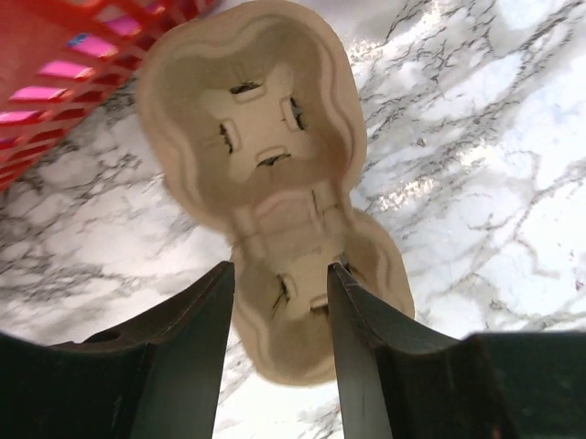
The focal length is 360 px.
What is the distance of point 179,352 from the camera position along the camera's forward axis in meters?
0.081

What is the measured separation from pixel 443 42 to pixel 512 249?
0.164 m

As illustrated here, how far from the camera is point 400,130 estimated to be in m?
0.249

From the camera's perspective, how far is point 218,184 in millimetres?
207

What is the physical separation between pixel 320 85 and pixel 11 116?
13.5 centimetres

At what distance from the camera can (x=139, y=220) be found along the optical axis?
25.8cm

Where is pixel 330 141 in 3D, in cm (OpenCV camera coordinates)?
(1.9, -4.5, 19.7)

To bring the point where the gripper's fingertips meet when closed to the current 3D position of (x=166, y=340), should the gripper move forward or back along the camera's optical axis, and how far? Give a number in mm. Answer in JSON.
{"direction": "back", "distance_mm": 77}

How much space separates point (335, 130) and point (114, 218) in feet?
0.567

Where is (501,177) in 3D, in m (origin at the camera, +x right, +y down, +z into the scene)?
(0.152, -0.034, 0.262)

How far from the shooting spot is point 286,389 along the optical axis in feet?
1.002

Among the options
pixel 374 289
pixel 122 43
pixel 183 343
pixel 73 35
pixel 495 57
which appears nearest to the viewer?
pixel 183 343

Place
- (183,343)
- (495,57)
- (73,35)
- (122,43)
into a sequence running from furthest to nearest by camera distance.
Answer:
(495,57)
(122,43)
(73,35)
(183,343)

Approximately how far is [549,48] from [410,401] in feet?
0.922

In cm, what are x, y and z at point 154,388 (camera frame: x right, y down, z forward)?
(-2.6, 3.1, 6.7)

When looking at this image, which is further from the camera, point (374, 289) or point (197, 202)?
point (374, 289)

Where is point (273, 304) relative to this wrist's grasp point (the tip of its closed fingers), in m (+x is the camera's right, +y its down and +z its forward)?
(-0.008, 0.033, 0.083)

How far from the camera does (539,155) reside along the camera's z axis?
25.9 centimetres

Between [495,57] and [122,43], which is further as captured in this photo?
[495,57]

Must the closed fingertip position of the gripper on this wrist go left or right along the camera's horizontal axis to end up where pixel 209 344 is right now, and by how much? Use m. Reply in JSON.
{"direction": "left", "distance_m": 0.019}

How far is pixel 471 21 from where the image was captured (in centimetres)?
23.2

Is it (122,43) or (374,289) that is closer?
(122,43)

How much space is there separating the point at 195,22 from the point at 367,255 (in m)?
0.151

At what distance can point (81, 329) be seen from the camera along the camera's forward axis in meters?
0.280

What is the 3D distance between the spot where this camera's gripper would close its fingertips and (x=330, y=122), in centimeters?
8.1

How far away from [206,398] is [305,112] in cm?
15.7

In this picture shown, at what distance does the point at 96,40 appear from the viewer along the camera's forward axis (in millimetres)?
143
